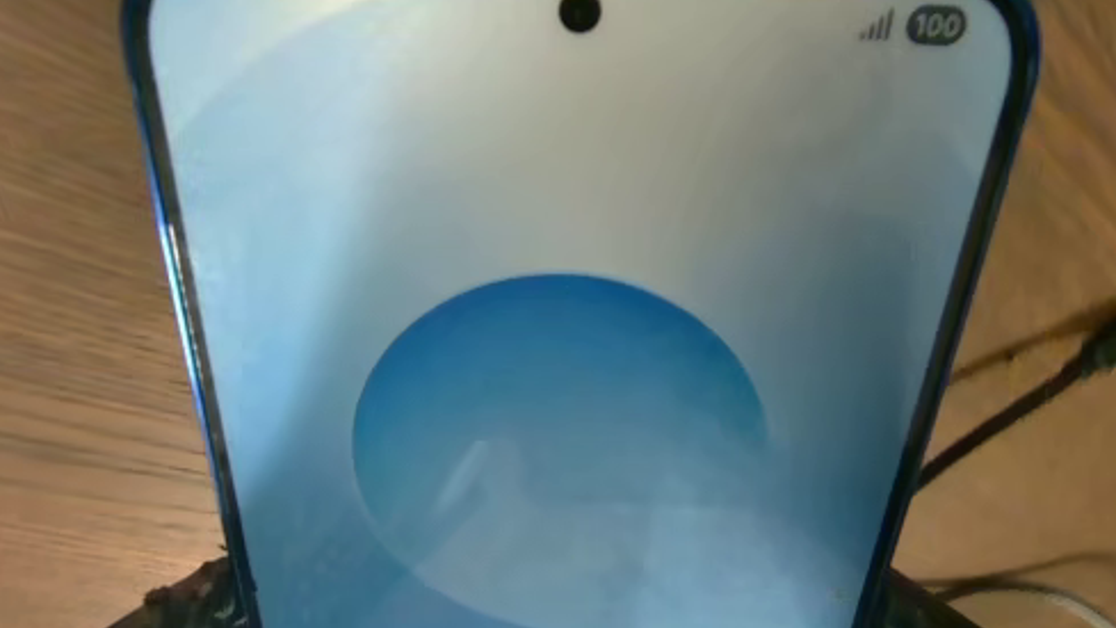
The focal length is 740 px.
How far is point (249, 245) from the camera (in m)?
0.069
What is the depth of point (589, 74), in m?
0.062
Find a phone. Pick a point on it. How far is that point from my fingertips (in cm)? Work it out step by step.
Where the fingertips would meet: at (564, 604), depth ≈ 9.5 cm
Phone: at (578, 179), depth ≈ 6.5 cm
Ahead = object depth - fingertip depth = 6.5 - 9.5 = -3.0 cm
Right of the fingertips ≈ 0.2 cm
Down from the fingertips ≈ -4.8 cm
Total distance = sqrt(ahead^2 + right^2 + down^2) = sqrt((-3.0)^2 + 0.2^2 + (-4.8)^2) = 5.7 cm
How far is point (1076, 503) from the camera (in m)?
0.269
